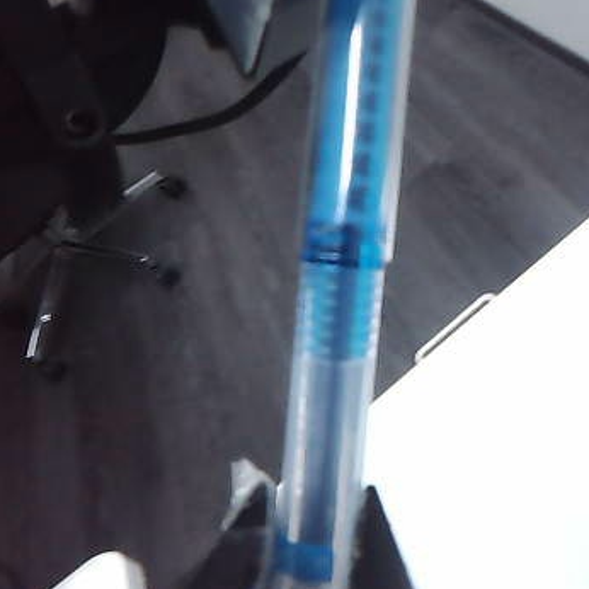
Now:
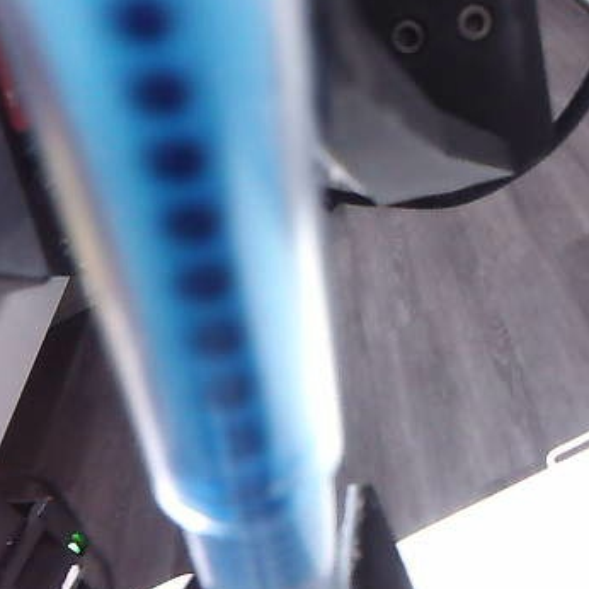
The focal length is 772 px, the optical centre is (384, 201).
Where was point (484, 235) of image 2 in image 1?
hidden
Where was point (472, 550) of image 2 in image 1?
[365, 453]
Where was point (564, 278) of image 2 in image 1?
[415, 209]
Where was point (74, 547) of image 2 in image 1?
out of view
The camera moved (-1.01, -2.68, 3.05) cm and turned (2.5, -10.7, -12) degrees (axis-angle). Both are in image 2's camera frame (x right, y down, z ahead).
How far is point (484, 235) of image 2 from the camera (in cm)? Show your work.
Match in image 1: hidden, so can't triangulate
Depth by eye ~ 213.3 cm
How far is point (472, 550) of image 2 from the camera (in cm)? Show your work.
Match in image 1: (365, 453)
Lens distortion: small
Corrected for the turn = (365, 453) rotated by (-2.5, 10.7, 12) degrees = (453, 498)
Parallax in y = 498 - 550 = -52 px
Pixels from centre = 498 - 201 = 297 px
Depth = (focal length * move down - pixels from centre * move ahead) / parallax = (772 * (-2.68) - 297 * 3.05) / (-52) = (-2068.96 - 905.85) / (-52) = -2974.81 / (-52) = 57.2 cm
